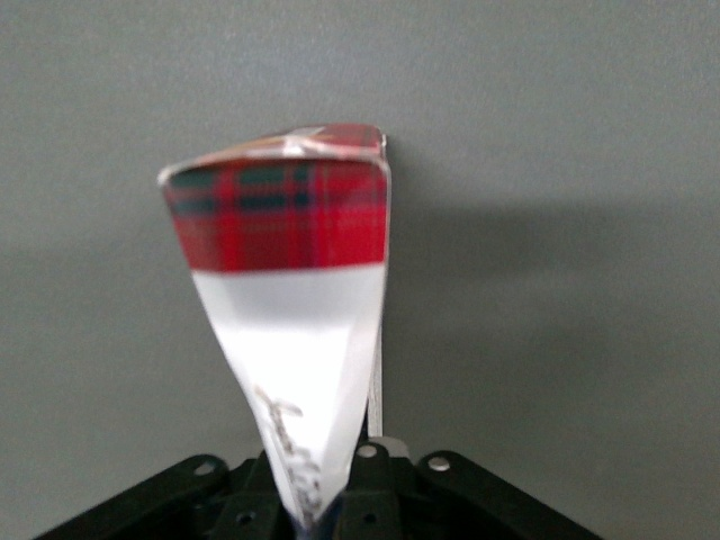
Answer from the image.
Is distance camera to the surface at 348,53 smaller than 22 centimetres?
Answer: Yes.
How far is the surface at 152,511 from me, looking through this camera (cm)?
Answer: 9.4 centimetres.
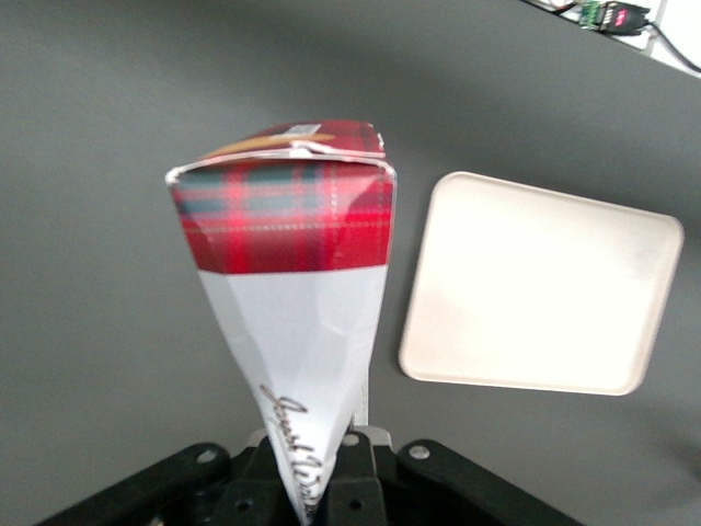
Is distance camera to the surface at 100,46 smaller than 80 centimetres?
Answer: Yes.
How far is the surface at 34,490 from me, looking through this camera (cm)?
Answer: 47.7 centimetres.
